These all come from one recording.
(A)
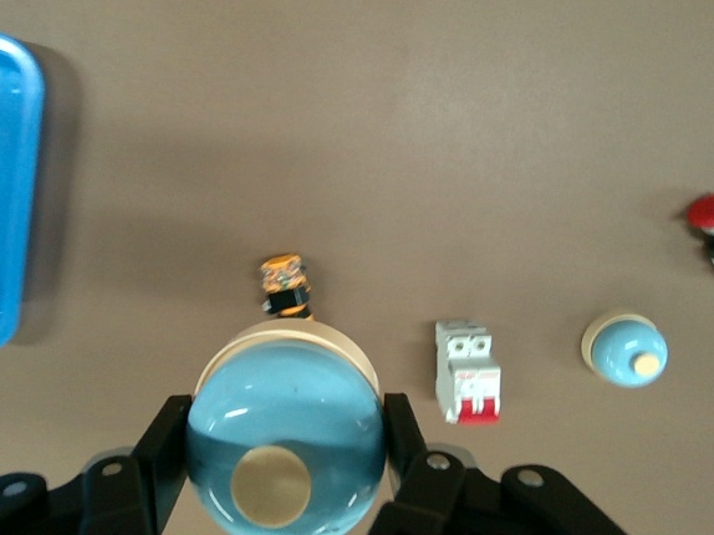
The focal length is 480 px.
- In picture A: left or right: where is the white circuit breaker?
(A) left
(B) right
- (B)
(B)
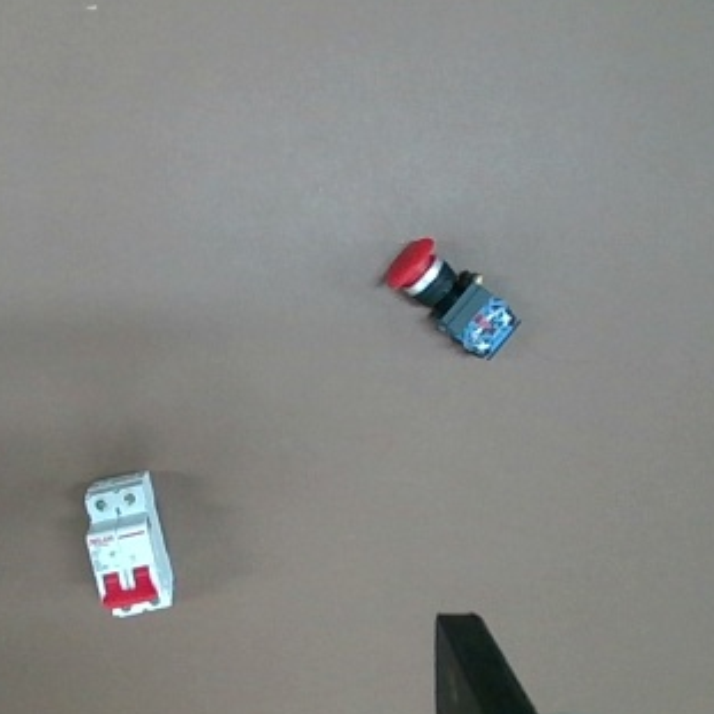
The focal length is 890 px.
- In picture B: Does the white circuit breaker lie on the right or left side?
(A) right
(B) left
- (B)
